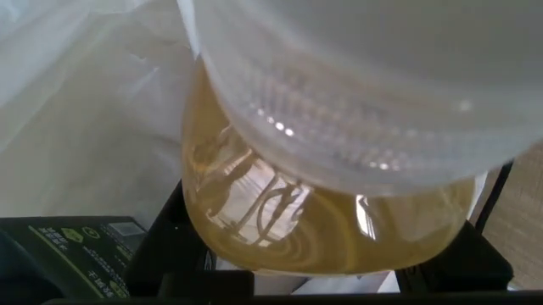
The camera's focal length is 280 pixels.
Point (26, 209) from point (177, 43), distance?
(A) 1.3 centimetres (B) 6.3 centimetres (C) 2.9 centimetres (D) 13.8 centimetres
(D) 13.8 centimetres
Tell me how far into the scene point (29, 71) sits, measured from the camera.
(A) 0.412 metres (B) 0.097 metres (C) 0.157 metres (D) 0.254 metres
(C) 0.157 metres
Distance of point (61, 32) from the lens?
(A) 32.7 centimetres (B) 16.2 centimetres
(B) 16.2 centimetres
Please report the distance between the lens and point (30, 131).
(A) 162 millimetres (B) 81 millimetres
(A) 162 millimetres
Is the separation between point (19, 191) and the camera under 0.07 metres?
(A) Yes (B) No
(B) No
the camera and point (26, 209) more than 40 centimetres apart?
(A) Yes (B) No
(B) No
